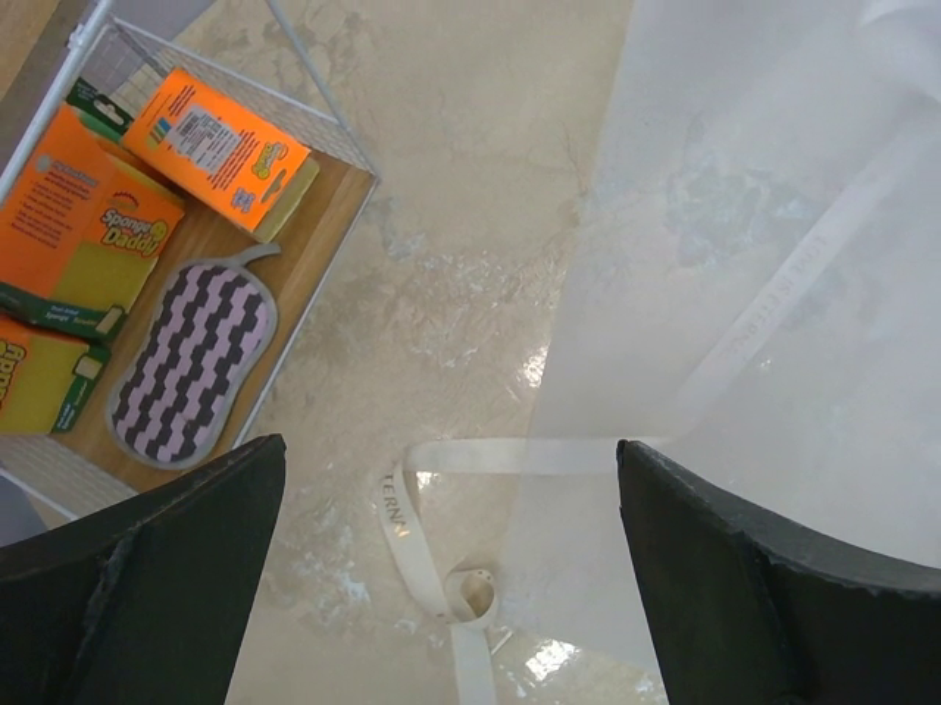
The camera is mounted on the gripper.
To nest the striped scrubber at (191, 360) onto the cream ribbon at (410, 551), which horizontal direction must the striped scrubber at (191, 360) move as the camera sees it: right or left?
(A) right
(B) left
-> (A) right
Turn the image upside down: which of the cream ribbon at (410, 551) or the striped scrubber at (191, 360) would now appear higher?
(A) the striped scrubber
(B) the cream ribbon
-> (B) the cream ribbon
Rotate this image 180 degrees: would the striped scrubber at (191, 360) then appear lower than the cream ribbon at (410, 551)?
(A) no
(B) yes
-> (B) yes
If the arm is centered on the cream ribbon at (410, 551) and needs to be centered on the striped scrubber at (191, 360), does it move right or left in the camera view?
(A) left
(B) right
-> (A) left
